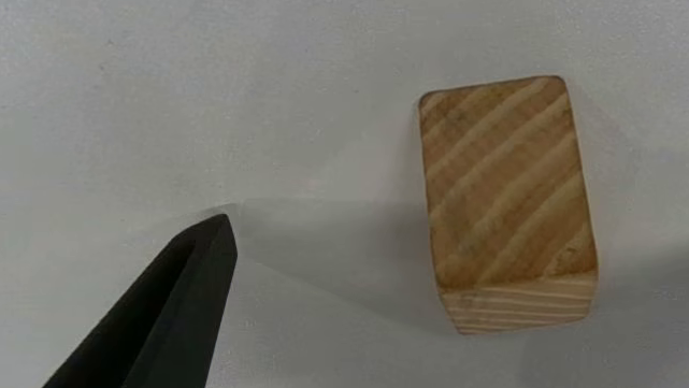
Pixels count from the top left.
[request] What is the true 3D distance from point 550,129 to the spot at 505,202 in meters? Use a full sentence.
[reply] A straight line from point 550,129 to the spot at 505,202 would be 0.014 metres long.
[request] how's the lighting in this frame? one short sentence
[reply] The lighting is dim and soft, with faint shadows on the pale surface.
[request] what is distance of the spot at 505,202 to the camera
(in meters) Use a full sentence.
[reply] From the look of it, the spot at 505,202 is 0.105 metres from the camera.
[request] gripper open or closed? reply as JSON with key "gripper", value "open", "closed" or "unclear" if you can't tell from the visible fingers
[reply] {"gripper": "unclear"}
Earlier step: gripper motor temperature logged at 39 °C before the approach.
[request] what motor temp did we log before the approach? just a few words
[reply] 39 °C
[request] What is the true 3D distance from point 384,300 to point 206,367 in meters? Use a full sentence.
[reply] The distance separating point 384,300 and point 206,367 is roughly 0.040 metres.
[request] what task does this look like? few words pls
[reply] probably picking up a wooden block
